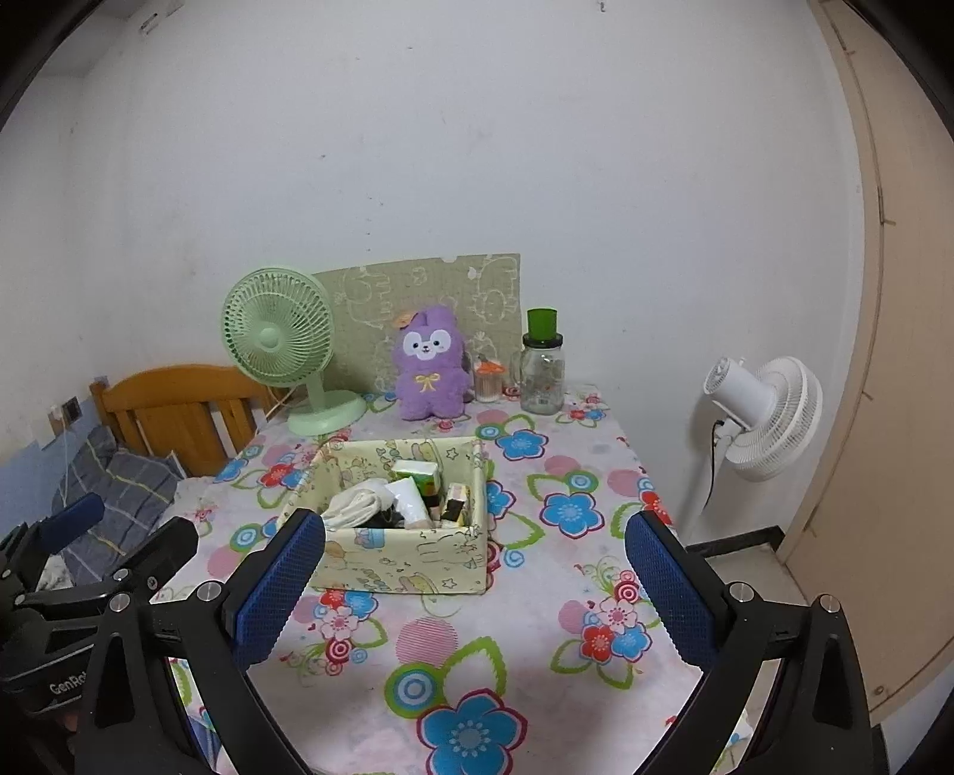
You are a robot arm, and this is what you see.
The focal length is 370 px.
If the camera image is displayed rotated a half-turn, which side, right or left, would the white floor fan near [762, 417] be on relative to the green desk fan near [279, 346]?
Left.
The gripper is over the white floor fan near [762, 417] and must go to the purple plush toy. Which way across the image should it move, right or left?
Left.
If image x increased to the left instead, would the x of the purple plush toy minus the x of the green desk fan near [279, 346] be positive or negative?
Negative.
